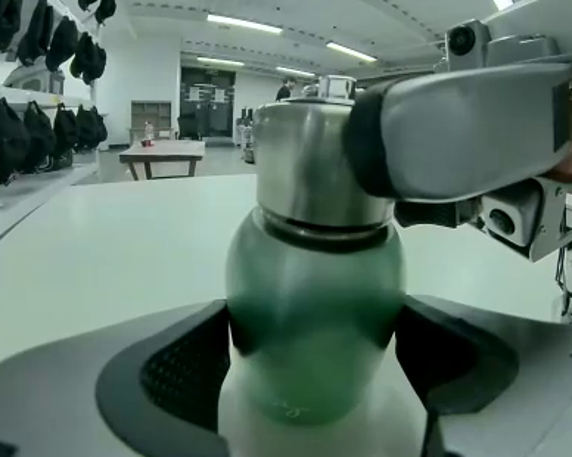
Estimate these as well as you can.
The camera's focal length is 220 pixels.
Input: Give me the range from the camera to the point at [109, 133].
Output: 3.775 m
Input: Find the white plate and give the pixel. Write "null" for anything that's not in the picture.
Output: null
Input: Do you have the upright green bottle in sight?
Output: yes
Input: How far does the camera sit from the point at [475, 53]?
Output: 0.069 m
